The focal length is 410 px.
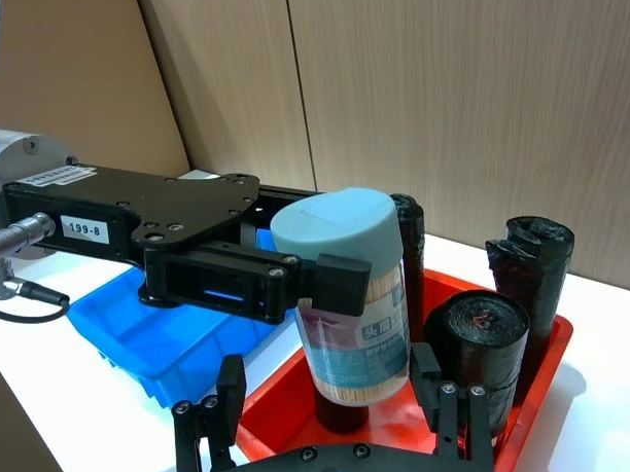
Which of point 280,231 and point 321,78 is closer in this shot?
point 280,231

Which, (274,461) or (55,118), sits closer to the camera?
(274,461)

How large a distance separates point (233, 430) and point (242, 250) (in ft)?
0.20

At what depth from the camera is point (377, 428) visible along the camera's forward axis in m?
0.35

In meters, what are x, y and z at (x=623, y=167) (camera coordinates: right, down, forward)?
(0.306, -0.068, 0.396)

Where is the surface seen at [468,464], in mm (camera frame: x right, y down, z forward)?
(42, 62, 108)

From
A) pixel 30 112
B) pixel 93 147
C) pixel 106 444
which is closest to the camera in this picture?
pixel 106 444

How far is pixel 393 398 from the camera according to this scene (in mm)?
372

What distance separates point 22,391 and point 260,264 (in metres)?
0.47

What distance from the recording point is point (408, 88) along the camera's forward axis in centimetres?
51.2

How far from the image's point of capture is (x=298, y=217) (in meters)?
0.16

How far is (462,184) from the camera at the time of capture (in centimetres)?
52.6

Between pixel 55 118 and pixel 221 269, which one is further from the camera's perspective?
pixel 55 118

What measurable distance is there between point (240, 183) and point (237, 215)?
4.4 centimetres

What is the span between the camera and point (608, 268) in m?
0.45

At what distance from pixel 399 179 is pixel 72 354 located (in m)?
0.48

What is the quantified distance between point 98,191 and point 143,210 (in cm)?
2.8

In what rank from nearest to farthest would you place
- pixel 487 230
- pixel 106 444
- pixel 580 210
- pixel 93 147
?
1. pixel 106 444
2. pixel 580 210
3. pixel 487 230
4. pixel 93 147

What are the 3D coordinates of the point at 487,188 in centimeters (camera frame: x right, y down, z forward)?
(21.6, -5.9, 50.5)

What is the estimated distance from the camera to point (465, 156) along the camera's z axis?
1.654 ft

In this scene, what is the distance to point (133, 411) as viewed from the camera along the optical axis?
0.40 meters

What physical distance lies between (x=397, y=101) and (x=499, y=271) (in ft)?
1.01

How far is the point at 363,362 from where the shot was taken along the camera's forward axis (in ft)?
0.53
